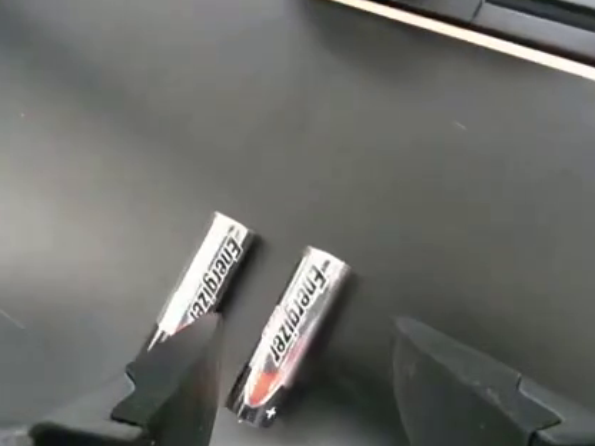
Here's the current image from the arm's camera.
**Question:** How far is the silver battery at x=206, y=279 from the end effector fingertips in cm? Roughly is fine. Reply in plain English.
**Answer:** The silver battery at x=206, y=279 lies roughly 4 cm from the fingertips.

